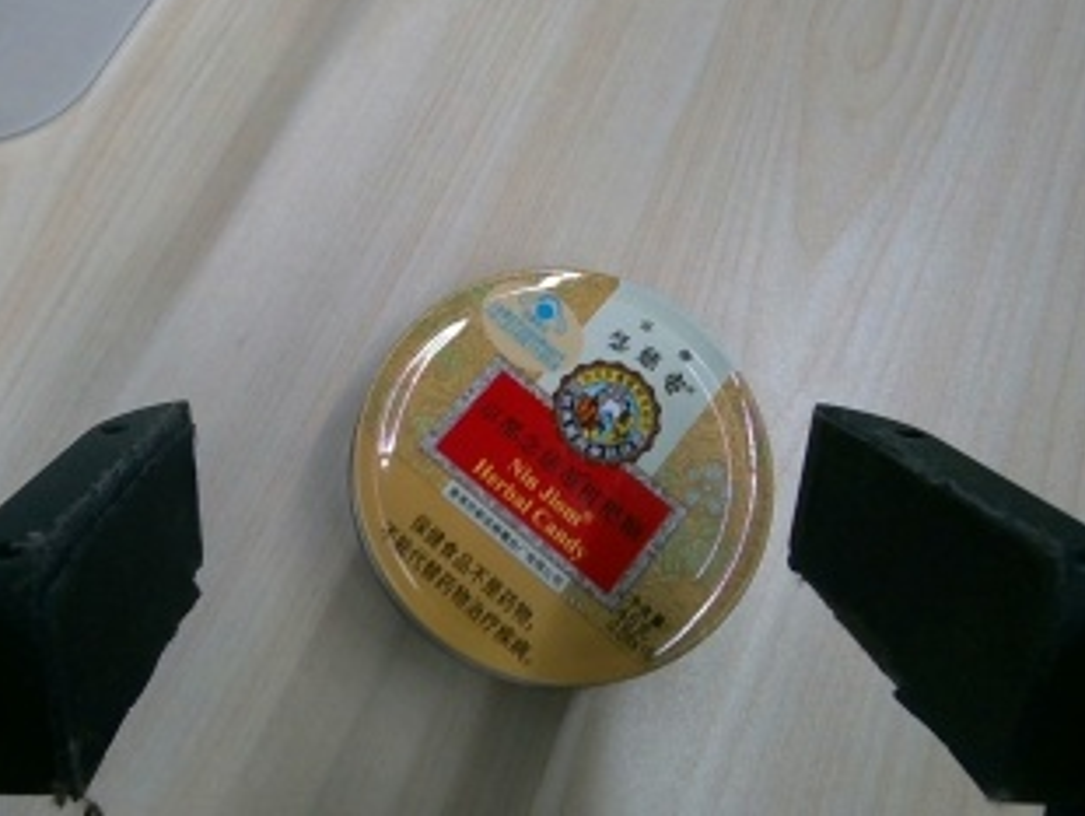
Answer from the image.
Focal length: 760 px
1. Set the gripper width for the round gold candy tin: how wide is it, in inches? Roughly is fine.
Best guess: 3 inches.
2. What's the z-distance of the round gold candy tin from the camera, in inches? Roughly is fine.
It's about 5 inches away.
